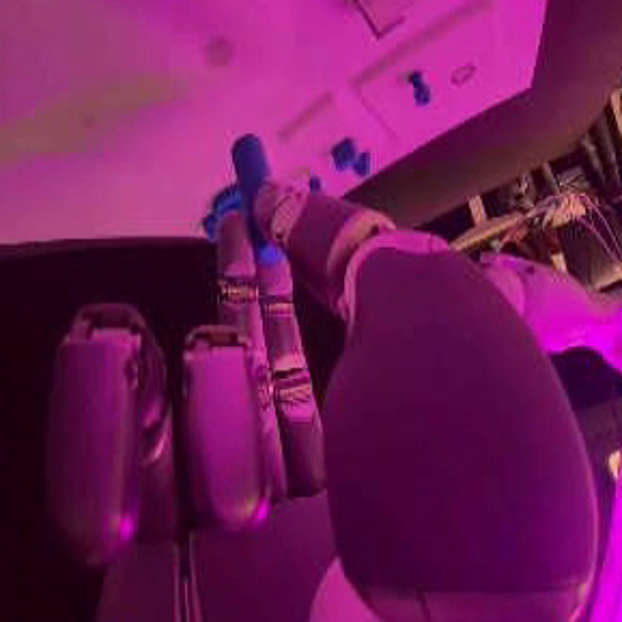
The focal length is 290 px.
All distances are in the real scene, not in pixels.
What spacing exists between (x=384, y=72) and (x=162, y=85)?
0.151 m

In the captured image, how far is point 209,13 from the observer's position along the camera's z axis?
0.358 ft

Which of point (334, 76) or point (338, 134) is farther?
point (338, 134)

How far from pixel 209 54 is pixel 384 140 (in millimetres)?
198

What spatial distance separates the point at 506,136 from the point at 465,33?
26.9cm

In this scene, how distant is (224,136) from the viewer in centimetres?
19.4

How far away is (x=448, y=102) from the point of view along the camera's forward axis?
236 millimetres

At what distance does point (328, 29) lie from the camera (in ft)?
0.461

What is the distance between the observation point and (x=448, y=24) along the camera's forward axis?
0.485 ft

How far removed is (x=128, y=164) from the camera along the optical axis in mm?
173

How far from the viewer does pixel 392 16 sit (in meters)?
0.123

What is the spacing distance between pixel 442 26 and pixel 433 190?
0.364 meters

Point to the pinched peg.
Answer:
(248,164)

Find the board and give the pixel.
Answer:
(153,24)

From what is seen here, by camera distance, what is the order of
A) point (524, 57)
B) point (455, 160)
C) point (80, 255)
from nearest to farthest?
point (524, 57) < point (80, 255) < point (455, 160)

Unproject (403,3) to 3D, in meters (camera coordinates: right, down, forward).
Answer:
(0.046, -0.132, 0.117)

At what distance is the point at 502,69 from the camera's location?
0.203m

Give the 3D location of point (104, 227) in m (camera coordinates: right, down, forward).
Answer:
(-0.189, -0.062, 0.225)
